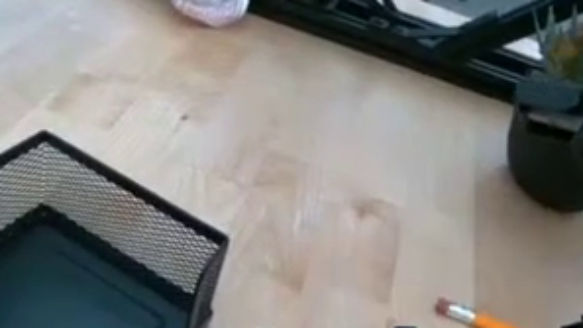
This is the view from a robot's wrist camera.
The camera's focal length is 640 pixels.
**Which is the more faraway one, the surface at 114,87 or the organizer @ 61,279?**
I think the surface at 114,87.

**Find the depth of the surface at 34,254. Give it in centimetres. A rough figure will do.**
29cm.

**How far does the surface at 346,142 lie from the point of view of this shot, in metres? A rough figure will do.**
It's roughly 0.45m from the lens.

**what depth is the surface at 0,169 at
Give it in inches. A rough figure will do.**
Estimated at 11in.

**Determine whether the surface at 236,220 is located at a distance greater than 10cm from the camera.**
yes

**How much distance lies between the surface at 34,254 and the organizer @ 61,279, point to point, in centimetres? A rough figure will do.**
It comes to 2cm.

